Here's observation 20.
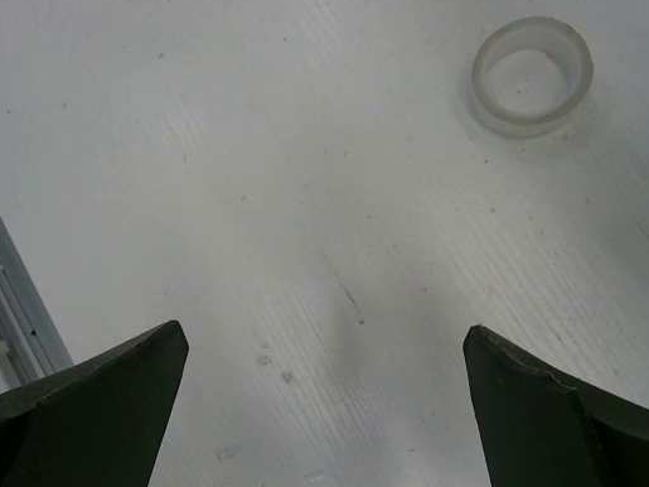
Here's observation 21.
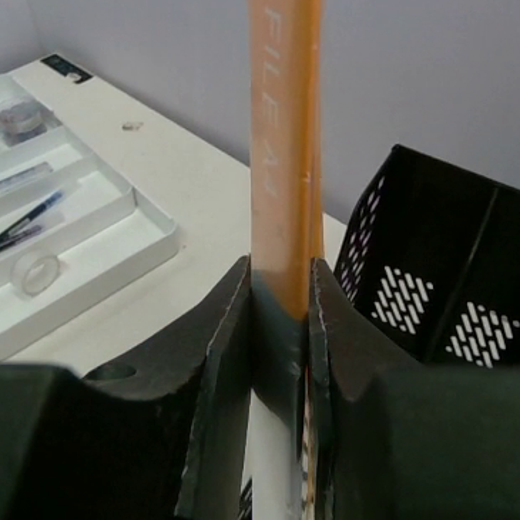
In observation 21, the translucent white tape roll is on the left.
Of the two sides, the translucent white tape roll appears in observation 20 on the right.
